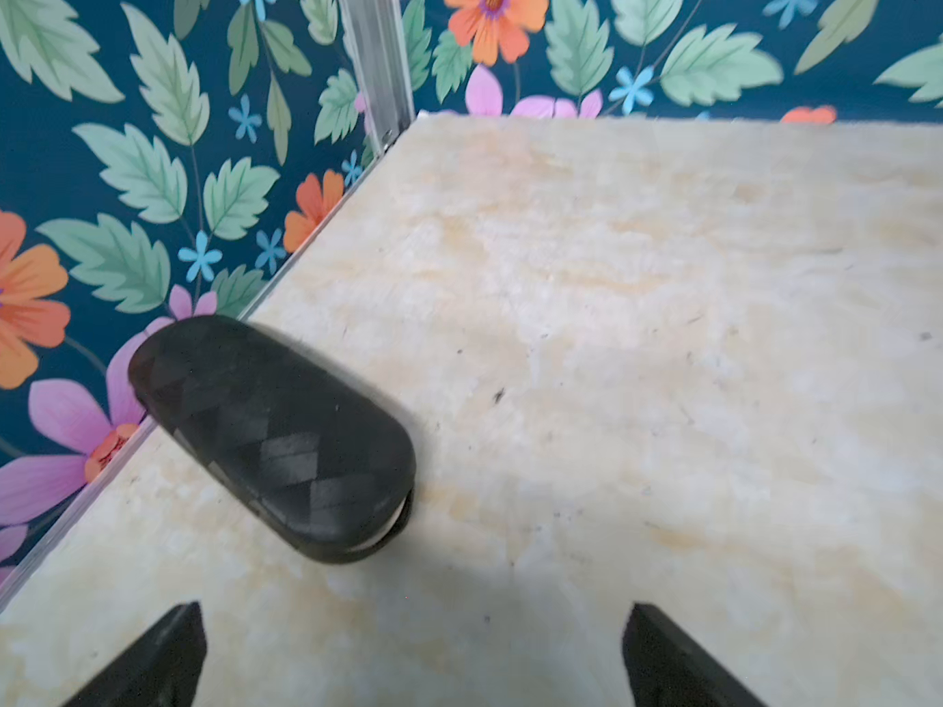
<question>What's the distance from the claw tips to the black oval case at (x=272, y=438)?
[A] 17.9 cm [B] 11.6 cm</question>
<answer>[B]</answer>
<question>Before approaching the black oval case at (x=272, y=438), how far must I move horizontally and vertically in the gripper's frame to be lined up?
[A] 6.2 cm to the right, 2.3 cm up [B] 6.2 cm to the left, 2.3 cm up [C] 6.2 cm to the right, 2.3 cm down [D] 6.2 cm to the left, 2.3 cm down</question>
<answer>[D]</answer>
